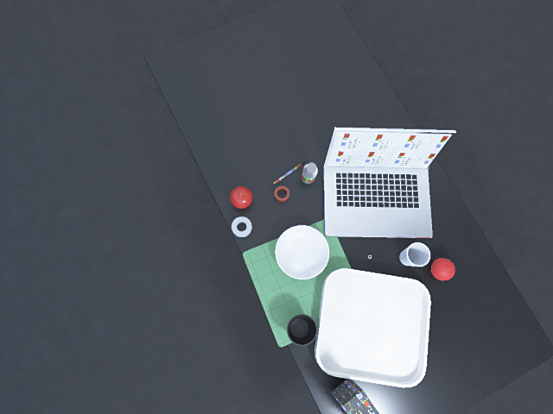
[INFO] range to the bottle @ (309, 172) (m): 1.24
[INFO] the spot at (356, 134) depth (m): 1.15
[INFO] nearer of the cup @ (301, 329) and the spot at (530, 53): cup @ (301, 329)
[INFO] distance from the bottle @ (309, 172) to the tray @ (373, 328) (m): 0.50
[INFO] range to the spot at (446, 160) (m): 2.23
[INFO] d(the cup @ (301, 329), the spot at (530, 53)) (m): 2.23
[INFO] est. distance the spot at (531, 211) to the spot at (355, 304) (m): 1.49
